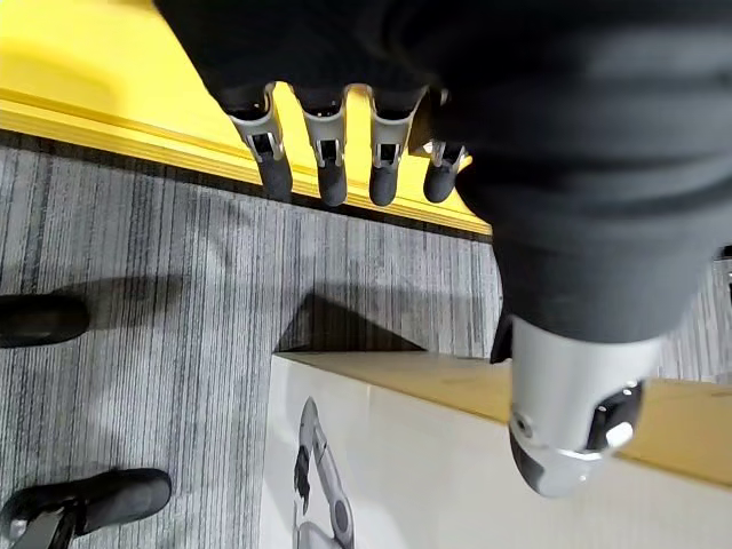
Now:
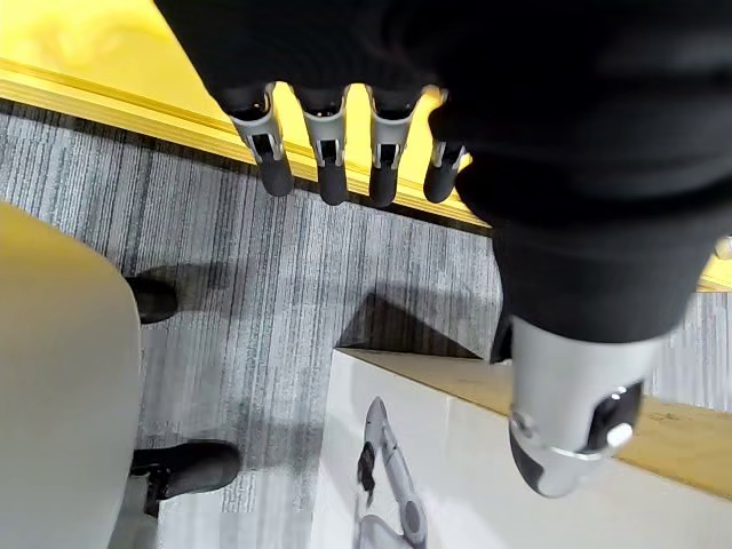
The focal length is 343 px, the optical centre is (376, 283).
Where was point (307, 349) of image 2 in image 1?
[242, 357]
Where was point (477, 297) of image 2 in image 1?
[418, 290]
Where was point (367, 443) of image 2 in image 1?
[302, 446]
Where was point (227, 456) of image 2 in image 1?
[156, 481]
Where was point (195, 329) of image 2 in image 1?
[111, 346]
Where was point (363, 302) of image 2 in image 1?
[301, 303]
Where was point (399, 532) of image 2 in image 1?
[331, 534]
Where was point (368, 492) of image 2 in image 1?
[304, 498]
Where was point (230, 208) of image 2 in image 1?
[145, 213]
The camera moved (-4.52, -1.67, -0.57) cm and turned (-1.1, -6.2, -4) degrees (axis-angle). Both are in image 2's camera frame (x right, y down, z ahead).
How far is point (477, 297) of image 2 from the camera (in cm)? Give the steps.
In image 1: (418, 290)
Lens distortion: small
Corrected for the turn = (418, 290) rotated by (1.1, 6.2, 4) degrees = (456, 288)
Disparity in x = 456 - 477 = -21 px
Pixels from centre = 456 - 376 = 80 px
Depth = (focal length * move right - pixels from centre * move ahead) / disparity = (343 * (-4.52) - 80 * (-0.57)) / (-21) = (-1550.36 - (-45.6)) / (-21) = -1504.76 / (-21) = 71.7 cm
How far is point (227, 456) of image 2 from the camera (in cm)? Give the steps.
In image 1: (156, 481)
Lens distortion: small
Corrected for the turn = (156, 481) rotated by (1.1, 6.2, 4) degrees = (195, 447)
Disparity in x = 195 - 227 = -32 px
Pixels from centre = 195 - 376 = -181 px
Depth = (focal length * move right - pixels from centre * move ahead) / disparity = (343 * (-4.52) - (-181) * (-0.57)) / (-32) = (-1550.36 - 103.17) / (-32) = -1653.53 / (-32) = 51.7 cm
